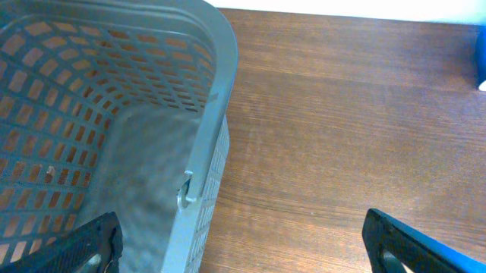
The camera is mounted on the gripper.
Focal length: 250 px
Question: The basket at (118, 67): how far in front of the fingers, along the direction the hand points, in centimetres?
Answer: About 28.9 cm

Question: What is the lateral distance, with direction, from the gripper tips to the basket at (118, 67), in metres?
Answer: Left: 0.179 m

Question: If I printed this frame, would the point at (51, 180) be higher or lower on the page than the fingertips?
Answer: Higher

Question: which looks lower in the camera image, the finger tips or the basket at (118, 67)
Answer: The finger tips

